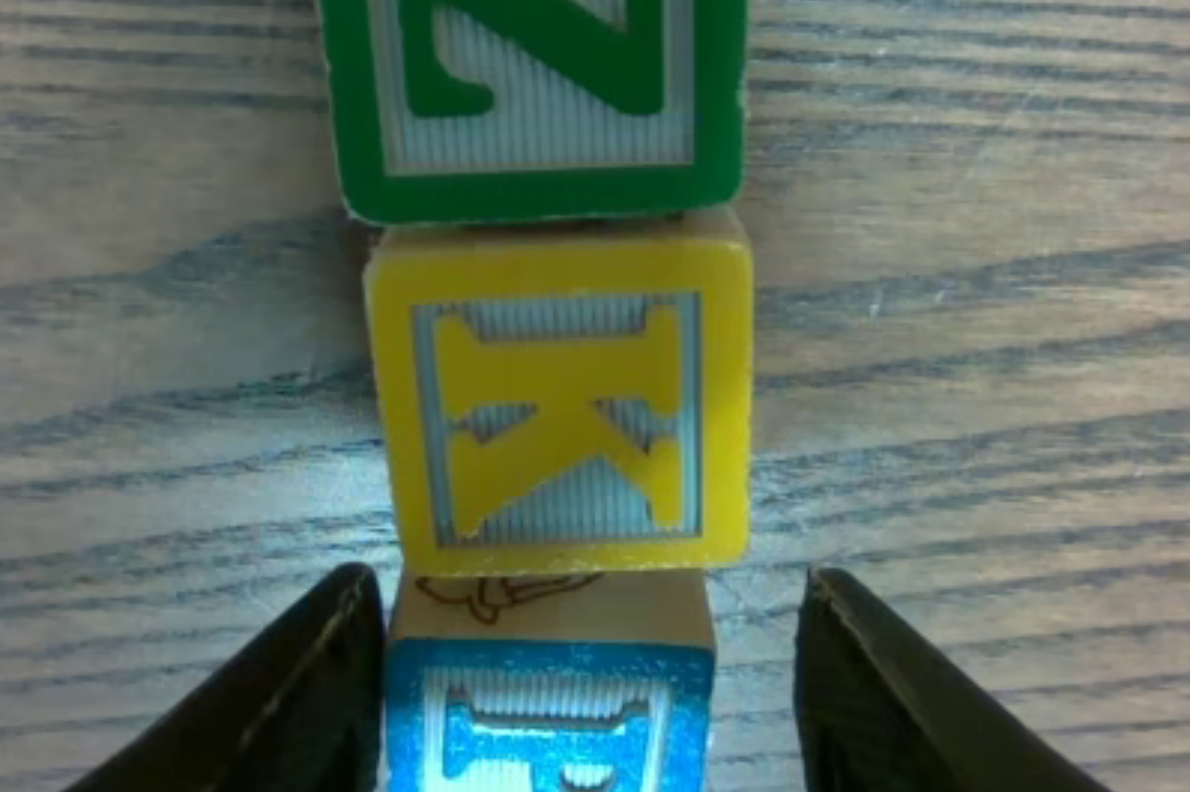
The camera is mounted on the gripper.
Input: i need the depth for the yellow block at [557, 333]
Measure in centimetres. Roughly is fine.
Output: 8
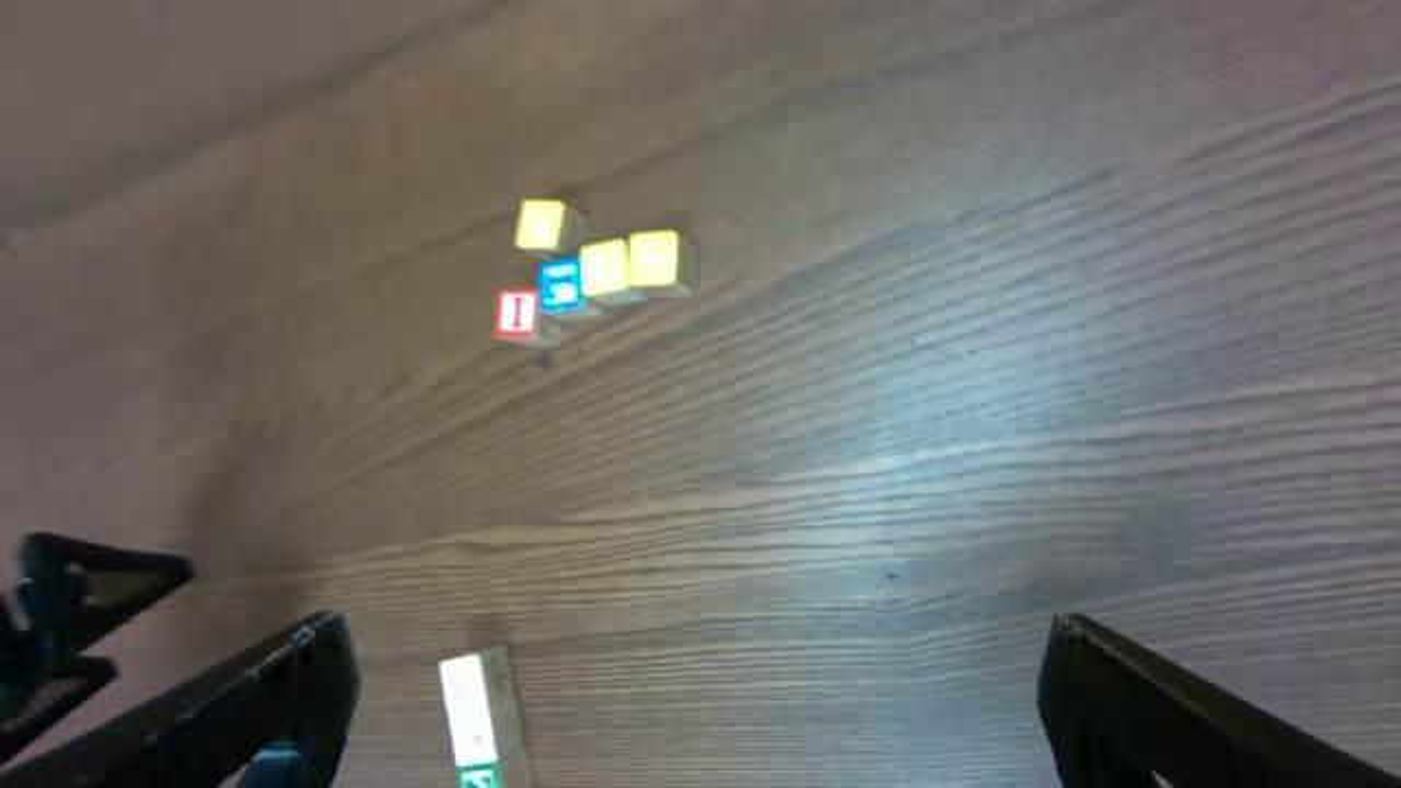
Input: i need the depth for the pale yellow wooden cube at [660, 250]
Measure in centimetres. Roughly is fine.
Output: 40
